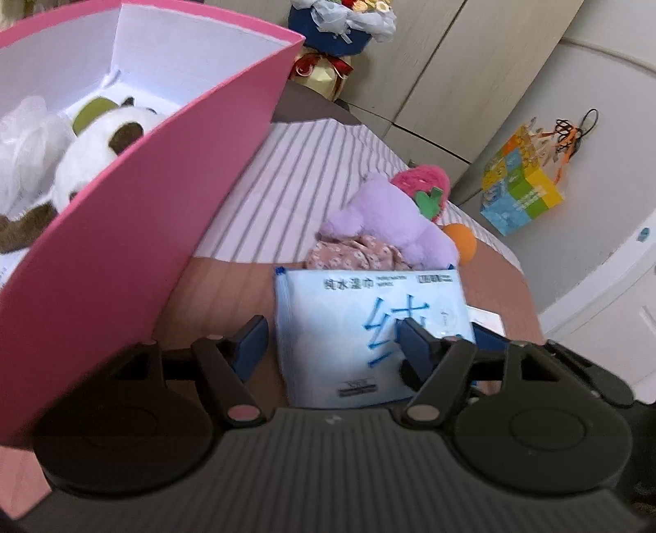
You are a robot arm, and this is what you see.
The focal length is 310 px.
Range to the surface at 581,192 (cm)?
About 52.7 cm.

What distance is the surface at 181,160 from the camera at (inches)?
About 3.6 in.

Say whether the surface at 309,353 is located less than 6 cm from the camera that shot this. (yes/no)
No.

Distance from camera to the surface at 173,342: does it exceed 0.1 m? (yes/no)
Yes.

